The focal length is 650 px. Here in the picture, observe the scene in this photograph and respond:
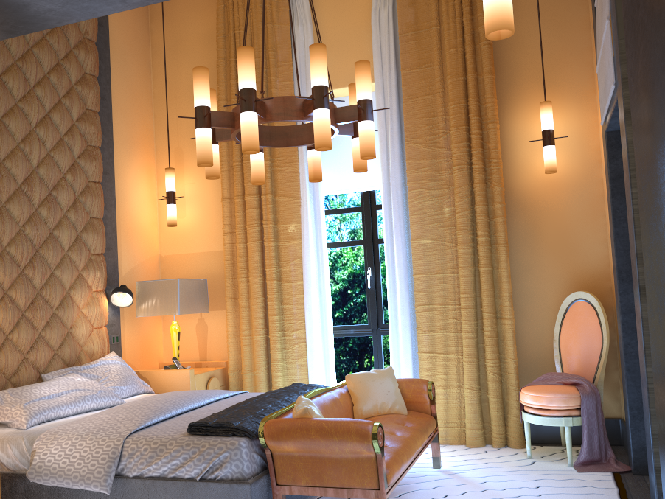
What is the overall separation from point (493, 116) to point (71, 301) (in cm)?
349

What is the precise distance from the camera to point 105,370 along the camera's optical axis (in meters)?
4.86

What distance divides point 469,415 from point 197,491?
2472mm

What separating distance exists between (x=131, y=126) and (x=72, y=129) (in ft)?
2.99

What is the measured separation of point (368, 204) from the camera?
19.0 feet

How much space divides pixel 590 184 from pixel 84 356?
406 centimetres

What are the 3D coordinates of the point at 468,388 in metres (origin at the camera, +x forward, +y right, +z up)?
(4.98, 1.03, -1.06)

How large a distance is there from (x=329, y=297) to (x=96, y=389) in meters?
2.04

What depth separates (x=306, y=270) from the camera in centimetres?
551

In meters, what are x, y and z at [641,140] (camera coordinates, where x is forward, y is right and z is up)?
(1.40, 0.65, 0.23)

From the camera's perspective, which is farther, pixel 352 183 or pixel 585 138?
pixel 352 183

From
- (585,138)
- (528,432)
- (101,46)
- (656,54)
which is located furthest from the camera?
(101,46)

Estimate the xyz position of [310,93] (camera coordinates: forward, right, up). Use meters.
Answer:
(5.65, -0.19, 1.34)

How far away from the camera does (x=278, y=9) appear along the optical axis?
5.72 metres

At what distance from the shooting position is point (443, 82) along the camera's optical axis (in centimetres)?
524

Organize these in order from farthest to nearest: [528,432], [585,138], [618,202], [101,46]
[101,46] > [585,138] > [528,432] > [618,202]

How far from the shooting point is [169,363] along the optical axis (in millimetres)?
5975

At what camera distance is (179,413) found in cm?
393

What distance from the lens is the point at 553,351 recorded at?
501cm

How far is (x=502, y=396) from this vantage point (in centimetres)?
495

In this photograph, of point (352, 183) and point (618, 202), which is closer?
point (618, 202)

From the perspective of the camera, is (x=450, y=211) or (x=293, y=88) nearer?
(x=450, y=211)

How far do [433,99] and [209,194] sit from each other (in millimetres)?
2209
